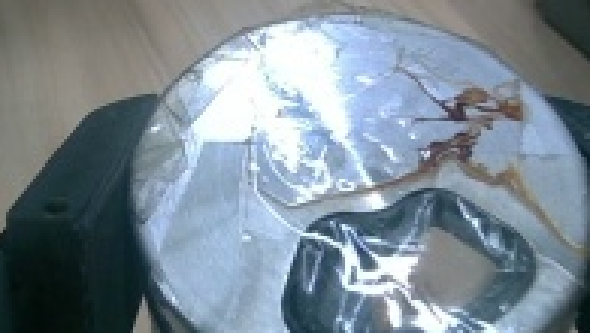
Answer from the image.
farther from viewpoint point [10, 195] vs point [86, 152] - point [10, 195]
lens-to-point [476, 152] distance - 7.9 centimetres
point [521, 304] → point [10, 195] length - 27.3 centimetres
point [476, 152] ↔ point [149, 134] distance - 4.0 centimetres
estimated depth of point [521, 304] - 6.9 centimetres
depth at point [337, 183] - 7.7 centimetres
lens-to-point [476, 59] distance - 8.9 centimetres
